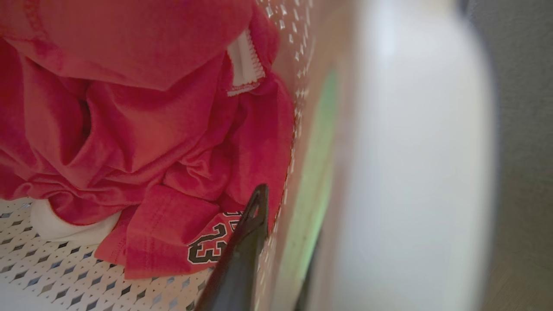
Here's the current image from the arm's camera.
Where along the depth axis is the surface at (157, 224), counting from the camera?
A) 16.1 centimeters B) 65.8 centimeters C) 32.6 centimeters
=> A
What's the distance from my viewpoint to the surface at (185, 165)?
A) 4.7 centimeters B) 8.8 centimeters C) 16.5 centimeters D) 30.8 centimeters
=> C
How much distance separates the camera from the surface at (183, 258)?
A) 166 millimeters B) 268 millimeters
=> A
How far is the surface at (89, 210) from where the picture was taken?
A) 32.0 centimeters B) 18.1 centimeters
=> B
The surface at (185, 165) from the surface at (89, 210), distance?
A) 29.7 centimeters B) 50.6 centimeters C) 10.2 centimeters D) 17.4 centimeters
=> C
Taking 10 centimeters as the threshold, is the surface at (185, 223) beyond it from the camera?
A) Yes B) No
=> A
